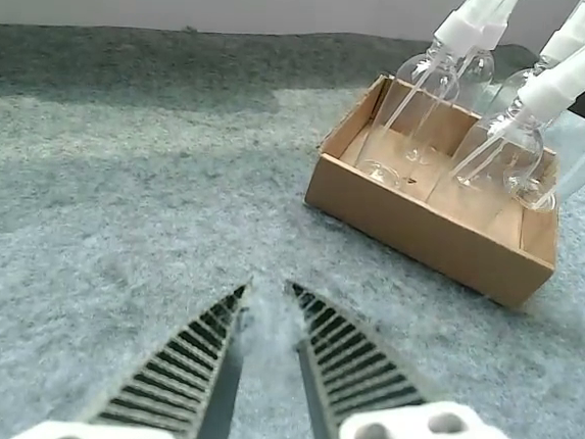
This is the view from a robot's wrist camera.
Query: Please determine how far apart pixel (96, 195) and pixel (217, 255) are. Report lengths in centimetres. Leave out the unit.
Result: 8.3
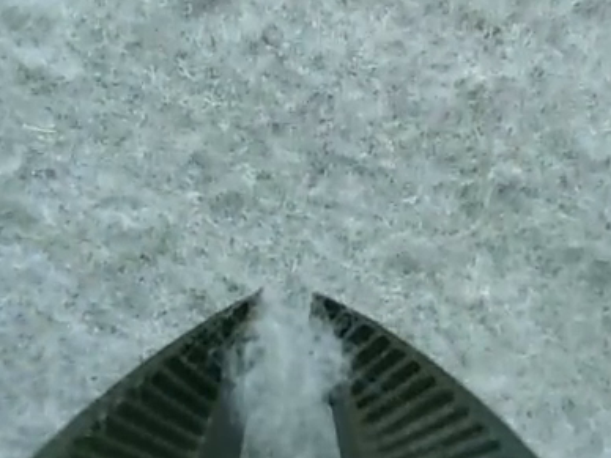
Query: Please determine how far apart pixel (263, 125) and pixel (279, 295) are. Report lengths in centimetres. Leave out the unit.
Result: 3.4
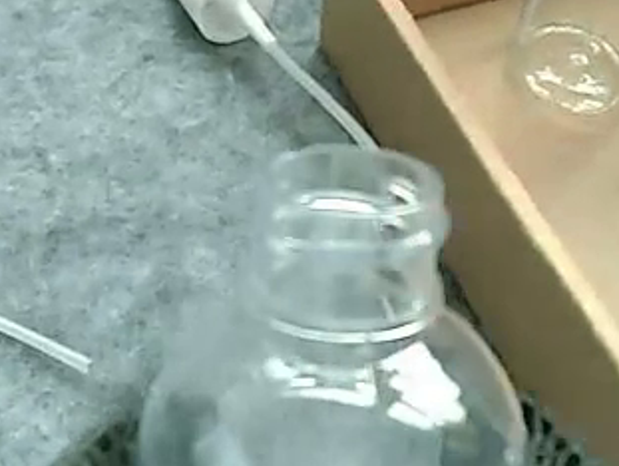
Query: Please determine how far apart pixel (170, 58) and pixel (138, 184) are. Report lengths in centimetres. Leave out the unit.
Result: 4.1
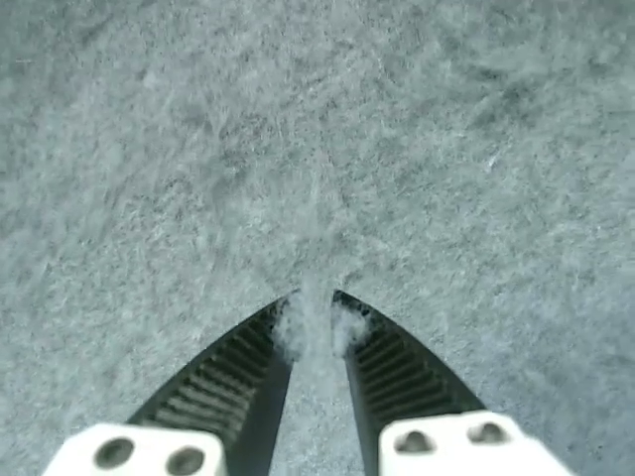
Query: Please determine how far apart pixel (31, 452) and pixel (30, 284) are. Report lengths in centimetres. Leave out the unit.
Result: 10.5
